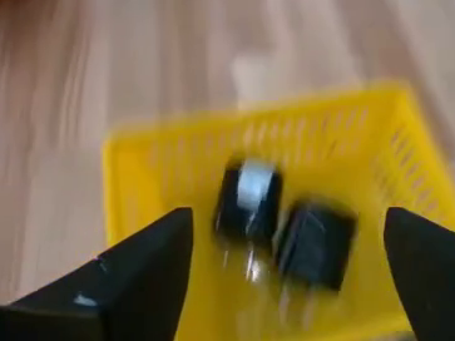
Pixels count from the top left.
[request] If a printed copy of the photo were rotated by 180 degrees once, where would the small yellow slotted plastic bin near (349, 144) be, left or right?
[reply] left
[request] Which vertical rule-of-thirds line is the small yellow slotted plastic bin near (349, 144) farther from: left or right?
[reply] left
